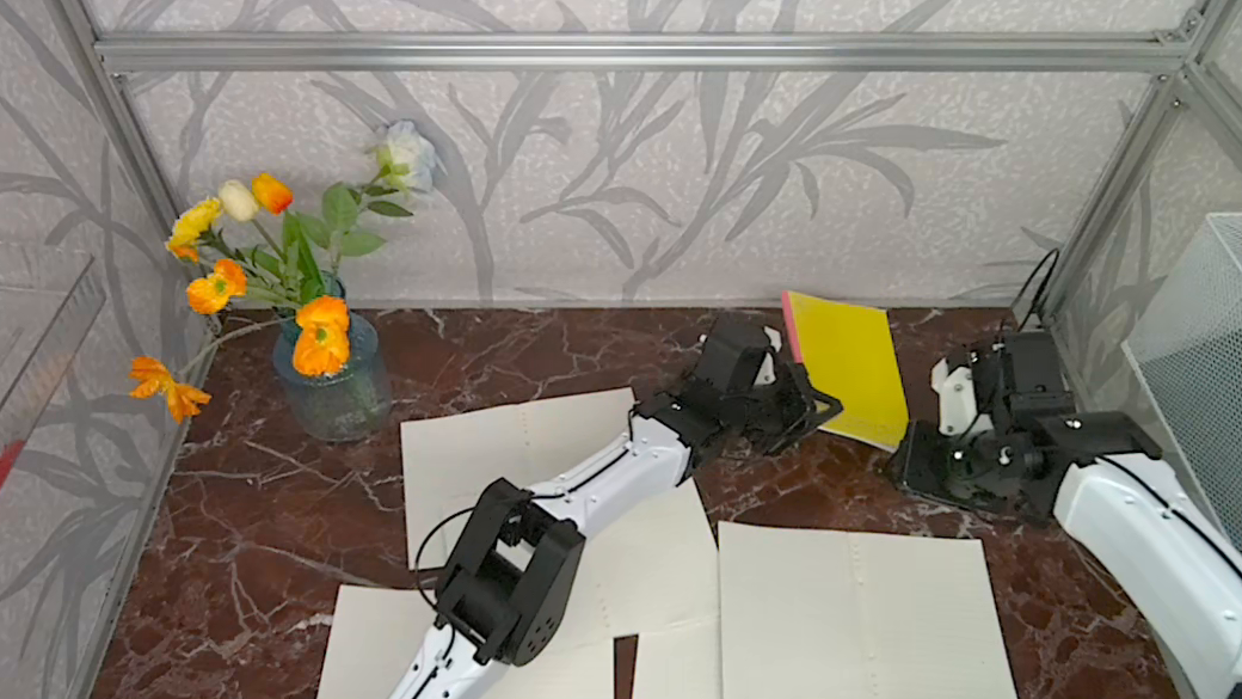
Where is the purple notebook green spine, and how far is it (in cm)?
(875, 625), 92.9 cm
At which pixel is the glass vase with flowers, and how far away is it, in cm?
(263, 253), 95.9 cm
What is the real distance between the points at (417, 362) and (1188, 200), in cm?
95.0
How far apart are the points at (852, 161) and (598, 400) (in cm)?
44.2
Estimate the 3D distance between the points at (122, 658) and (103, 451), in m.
0.24
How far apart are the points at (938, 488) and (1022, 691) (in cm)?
28.2
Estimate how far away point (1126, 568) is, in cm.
54.6
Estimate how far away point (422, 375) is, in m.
1.16
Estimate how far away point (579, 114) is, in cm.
104.8
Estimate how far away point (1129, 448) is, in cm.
59.3
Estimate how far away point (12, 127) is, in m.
0.86
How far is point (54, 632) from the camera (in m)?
0.93
